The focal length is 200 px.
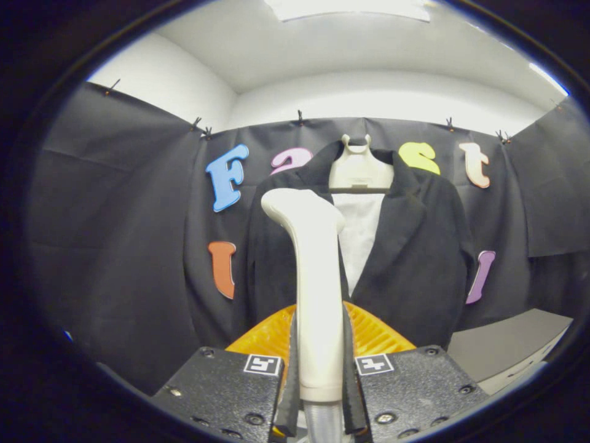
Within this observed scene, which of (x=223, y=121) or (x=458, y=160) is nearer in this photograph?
(x=458, y=160)

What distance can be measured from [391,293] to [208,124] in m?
1.570

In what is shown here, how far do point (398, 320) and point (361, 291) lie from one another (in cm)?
8.2

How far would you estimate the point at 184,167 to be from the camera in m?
0.811

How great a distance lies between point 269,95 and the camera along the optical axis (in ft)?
4.171

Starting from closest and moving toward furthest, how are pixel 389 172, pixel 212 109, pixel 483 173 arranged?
pixel 389 172, pixel 483 173, pixel 212 109

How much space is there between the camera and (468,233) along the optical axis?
9.93 inches

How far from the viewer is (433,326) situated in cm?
21.2

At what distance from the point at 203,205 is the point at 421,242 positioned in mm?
851

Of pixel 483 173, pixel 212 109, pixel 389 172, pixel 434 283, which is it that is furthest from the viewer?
pixel 212 109

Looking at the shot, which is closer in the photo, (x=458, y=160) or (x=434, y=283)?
(x=434, y=283)

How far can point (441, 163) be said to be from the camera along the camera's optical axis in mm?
654

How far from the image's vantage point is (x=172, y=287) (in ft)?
2.221

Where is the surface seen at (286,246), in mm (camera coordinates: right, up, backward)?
(-14, -43, -301)

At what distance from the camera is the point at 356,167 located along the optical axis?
1.114 feet

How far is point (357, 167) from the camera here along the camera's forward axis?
0.340 metres

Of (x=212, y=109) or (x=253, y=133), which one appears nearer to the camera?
(x=253, y=133)

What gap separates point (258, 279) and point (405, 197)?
0.896 ft

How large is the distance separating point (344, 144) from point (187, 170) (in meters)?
0.776

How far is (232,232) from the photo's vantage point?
31.63 inches

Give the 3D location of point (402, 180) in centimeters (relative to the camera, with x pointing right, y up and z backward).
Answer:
(17.4, 8.0, -29.3)

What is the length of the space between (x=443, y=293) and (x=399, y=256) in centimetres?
10.6

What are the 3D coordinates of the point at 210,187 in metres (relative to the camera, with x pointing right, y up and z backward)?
(-0.398, 0.180, -0.875)
